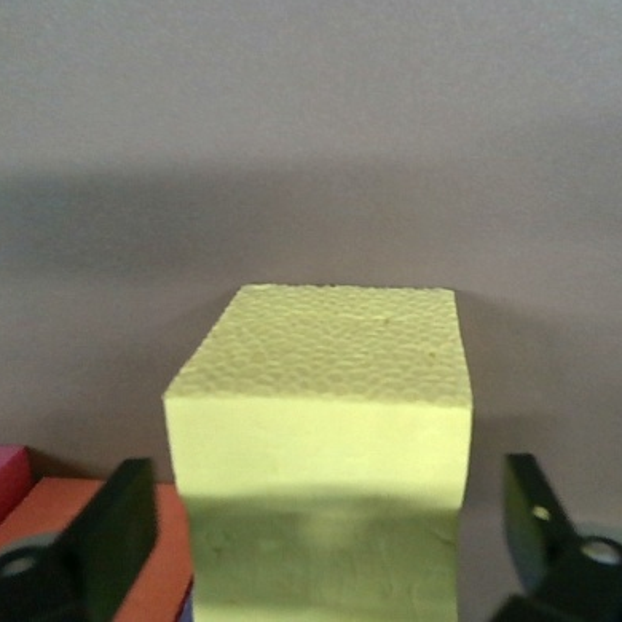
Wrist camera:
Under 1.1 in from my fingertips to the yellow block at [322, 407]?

no

